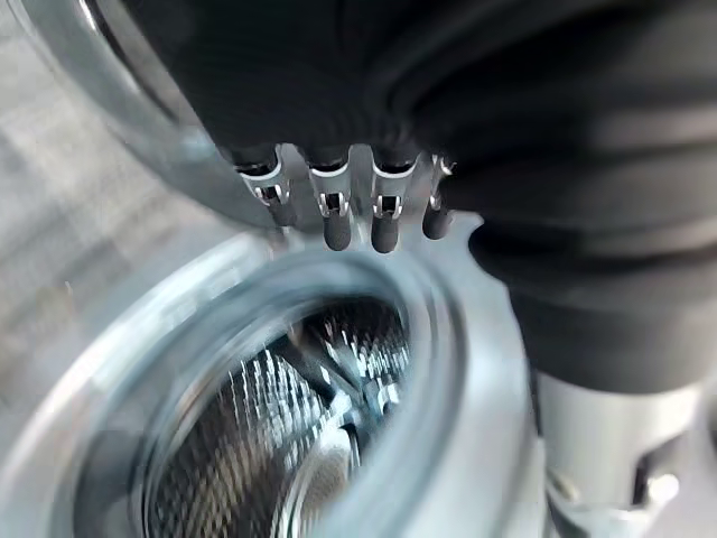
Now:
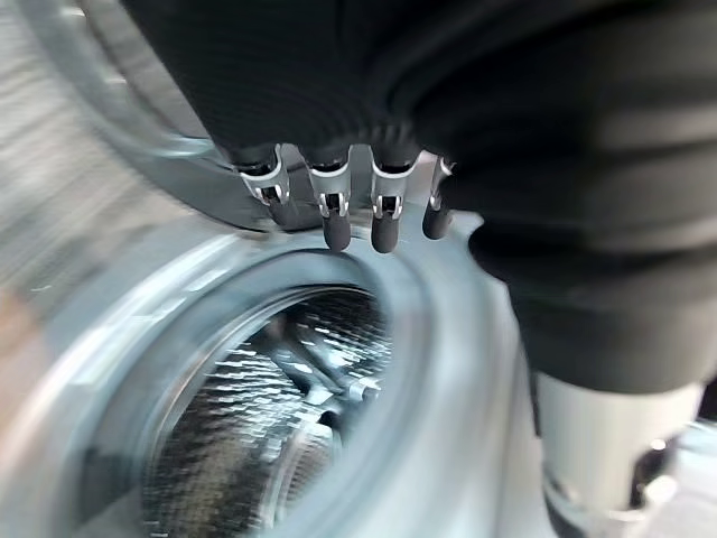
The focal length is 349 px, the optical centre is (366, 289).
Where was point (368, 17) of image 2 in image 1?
on the gripper
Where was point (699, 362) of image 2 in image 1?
on the gripper
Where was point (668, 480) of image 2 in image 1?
on the gripper
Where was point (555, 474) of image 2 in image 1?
on the gripper
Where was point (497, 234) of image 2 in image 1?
on the gripper
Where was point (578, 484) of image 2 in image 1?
on the gripper
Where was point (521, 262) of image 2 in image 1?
on the gripper
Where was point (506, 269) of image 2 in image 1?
on the gripper
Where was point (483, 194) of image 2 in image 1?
on the gripper
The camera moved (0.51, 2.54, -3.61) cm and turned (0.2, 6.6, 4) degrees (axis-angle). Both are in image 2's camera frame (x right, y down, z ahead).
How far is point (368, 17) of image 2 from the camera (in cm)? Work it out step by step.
Same point in image 1: it moves with the camera, so can't triangulate
Estimated depth ≈ 5.0 cm
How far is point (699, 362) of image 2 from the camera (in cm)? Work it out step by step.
Same point in image 1: it moves with the camera, so can't triangulate
Estimated depth ≈ 5.8 cm
